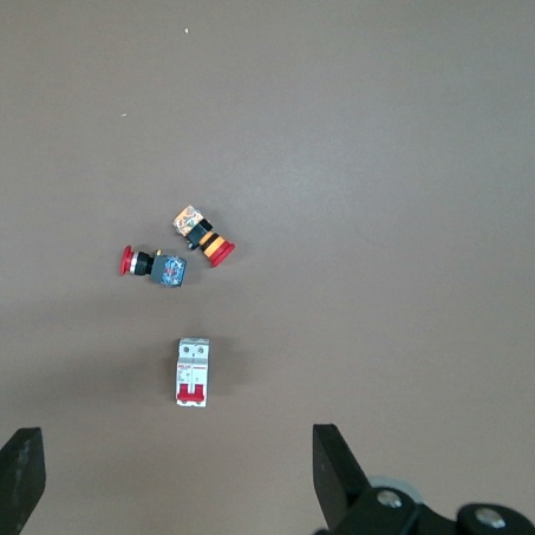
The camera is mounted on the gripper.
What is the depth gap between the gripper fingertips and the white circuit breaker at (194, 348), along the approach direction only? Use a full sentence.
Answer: For the fingertips to be even with the white circuit breaker at (194, 348), the arm must advance 37.8 centimeters.
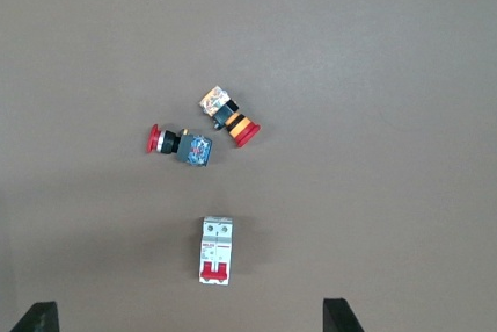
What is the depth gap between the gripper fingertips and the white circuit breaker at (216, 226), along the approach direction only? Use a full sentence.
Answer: For the fingertips to be even with the white circuit breaker at (216, 226), the arm must advance 37.6 centimeters.
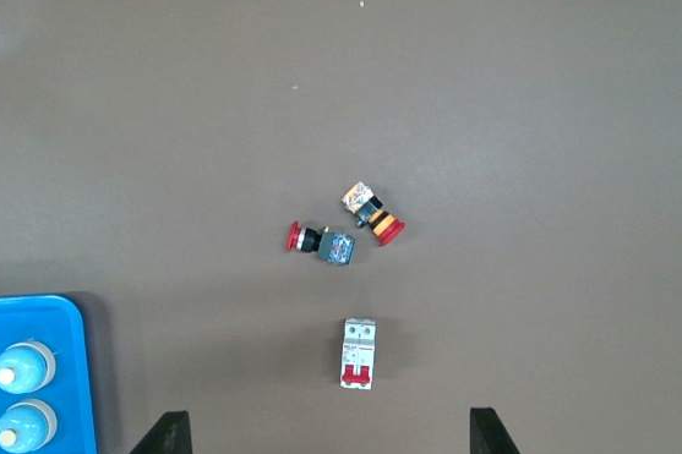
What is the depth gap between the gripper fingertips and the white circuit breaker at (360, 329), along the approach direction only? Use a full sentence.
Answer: For the fingertips to be even with the white circuit breaker at (360, 329), the arm must advance 38.1 centimeters.
